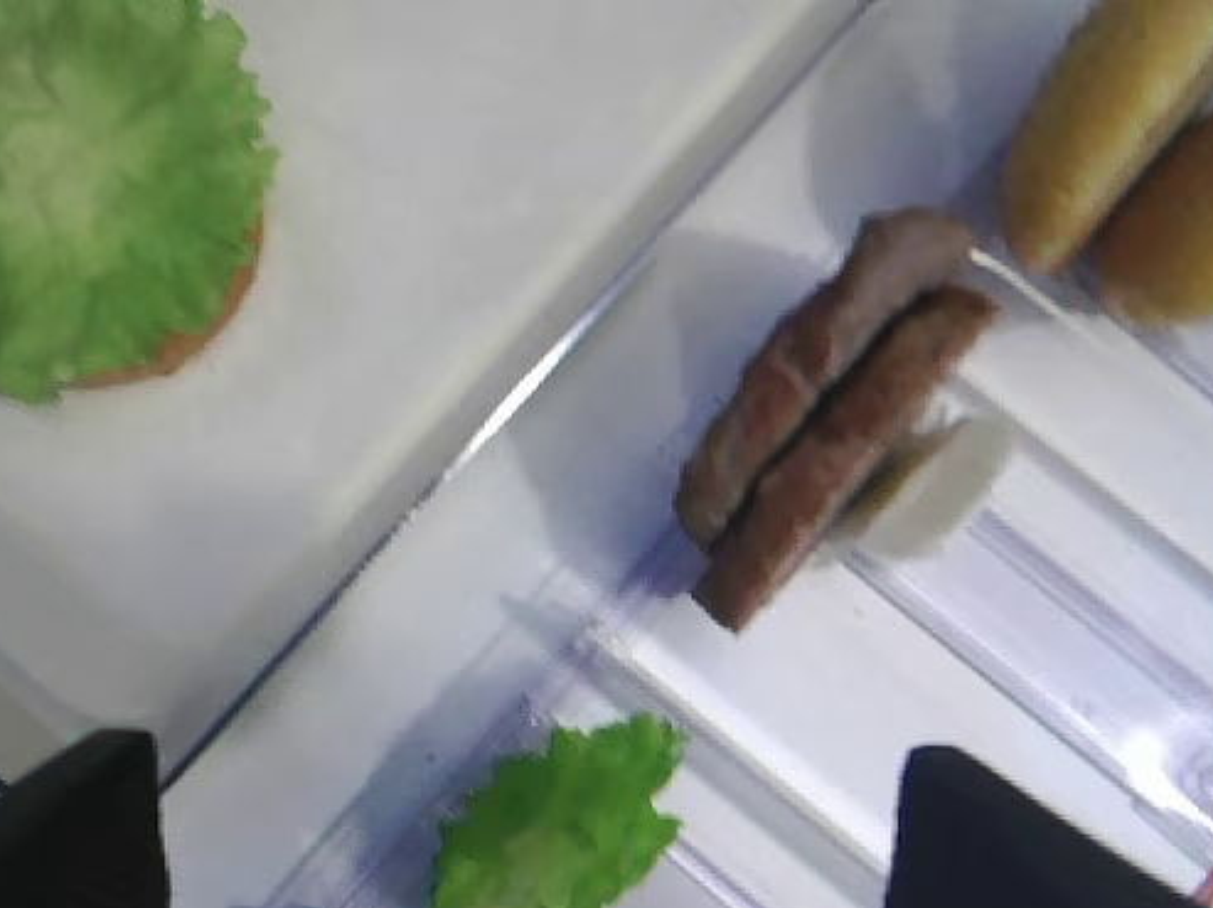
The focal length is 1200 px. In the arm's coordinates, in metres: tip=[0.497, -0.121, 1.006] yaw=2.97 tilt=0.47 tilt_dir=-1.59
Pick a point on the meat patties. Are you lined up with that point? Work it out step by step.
Meat patties: at (830, 414)
Going straight down, the gripper lands at: (592, 714)
Offset right in the picture ≈ 0.046 m
Offset up in the picture ≈ 0.061 m
Picture right, in the arm's axes = (cos(yaw), sin(yaw)) = (cos(2.97), sin(2.97)) = (-0.985, 0.171)
Picture up, in the arm's axes = (-sin(yaw), cos(yaw)) = (-0.171, -0.985)
Move = offset right × picture right + offset up × picture up = 0.046 × (-0.985, 0.171) + 0.061 × (-0.171, -0.985) = (-0.056, -0.052) m
Goal = tip + move = (0.497, -0.121) + (-0.056, -0.052) = (0.441, -0.173) m
Distance to move = √((-0.056)² + (-0.052)²) = 0.076 m
Lined up (within 0.02 m)? 0.076 ≥ 0.02, so no
